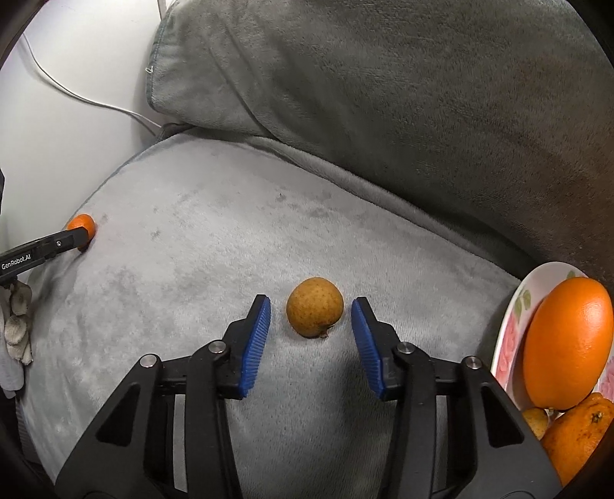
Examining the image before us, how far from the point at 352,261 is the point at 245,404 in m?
0.103

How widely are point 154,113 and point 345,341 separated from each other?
1.211 ft

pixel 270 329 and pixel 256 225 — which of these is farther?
pixel 256 225

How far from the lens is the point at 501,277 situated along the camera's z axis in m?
0.125

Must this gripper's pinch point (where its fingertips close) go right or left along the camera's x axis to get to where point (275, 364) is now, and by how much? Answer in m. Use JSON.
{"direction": "left", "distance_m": 0.018}

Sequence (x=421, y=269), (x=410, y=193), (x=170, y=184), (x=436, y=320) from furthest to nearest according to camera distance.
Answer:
1. (x=170, y=184)
2. (x=410, y=193)
3. (x=421, y=269)
4. (x=436, y=320)

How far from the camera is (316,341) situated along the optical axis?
4.55 inches

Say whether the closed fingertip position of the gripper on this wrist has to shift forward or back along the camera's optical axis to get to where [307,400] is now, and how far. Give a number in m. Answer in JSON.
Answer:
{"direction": "back", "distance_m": 0.032}

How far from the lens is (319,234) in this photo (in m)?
0.156

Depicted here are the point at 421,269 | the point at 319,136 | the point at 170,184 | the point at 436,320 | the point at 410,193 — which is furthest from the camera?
the point at 170,184

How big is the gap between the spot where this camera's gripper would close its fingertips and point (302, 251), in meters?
0.037

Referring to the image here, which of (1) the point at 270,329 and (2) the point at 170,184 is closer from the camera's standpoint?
(1) the point at 270,329

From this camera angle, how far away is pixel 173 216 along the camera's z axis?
17.7 centimetres

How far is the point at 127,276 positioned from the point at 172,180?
4.38 inches

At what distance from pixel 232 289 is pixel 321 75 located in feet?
0.490

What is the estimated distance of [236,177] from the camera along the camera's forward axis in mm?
200

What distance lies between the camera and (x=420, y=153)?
0.127 meters

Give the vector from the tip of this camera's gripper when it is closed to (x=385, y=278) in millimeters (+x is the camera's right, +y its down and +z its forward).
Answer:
(44, -15, 5)

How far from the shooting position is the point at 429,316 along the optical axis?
117 mm

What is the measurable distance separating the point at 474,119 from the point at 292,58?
0.124 metres

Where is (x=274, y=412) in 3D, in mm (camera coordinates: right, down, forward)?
(-17, 84, 94)

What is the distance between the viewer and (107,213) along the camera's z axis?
19.2cm

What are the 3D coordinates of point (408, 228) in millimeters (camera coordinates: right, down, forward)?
(70, -10, 156)

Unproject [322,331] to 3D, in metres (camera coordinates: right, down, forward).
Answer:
(0.007, 0.045, 0.112)

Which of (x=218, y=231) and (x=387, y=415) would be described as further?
(x=218, y=231)

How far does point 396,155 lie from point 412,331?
110 millimetres

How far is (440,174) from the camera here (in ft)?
0.419
